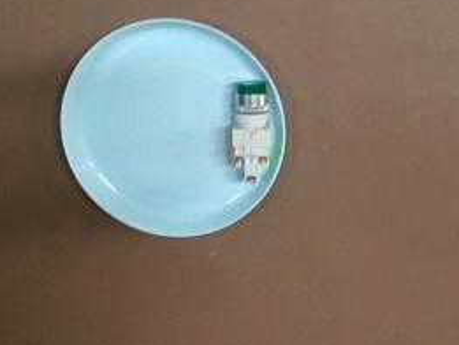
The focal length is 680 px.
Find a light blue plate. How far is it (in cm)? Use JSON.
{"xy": [148, 95], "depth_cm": 56.2}
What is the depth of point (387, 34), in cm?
54.7
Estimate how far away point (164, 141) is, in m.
0.576
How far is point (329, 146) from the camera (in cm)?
58.0
